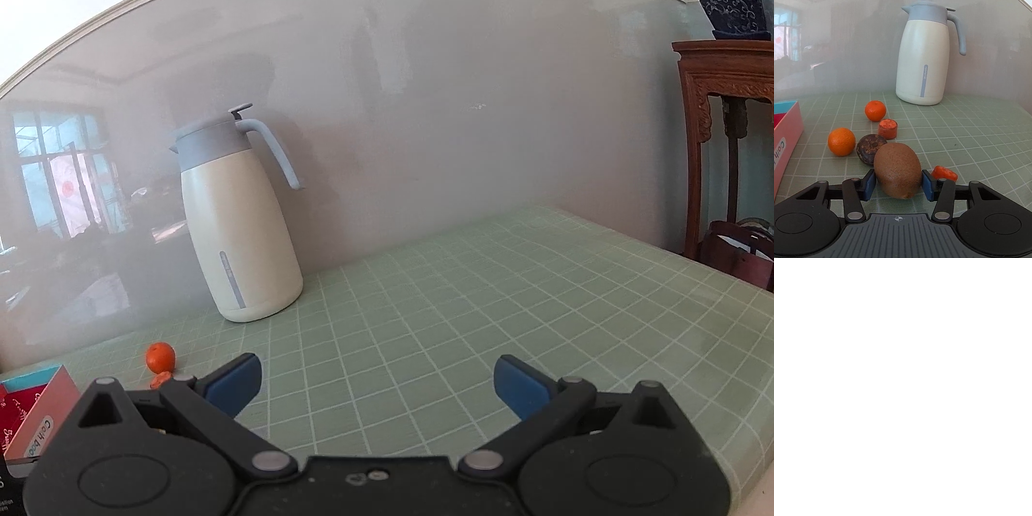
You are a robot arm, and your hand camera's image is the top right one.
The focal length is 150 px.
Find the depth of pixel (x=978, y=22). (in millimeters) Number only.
369
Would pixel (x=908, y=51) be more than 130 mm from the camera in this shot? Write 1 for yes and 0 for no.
1
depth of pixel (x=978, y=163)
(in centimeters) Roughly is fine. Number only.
20
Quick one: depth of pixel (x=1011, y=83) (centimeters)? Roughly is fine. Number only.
51
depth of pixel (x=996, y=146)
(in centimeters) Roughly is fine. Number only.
24
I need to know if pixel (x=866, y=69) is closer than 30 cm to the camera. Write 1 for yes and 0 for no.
0
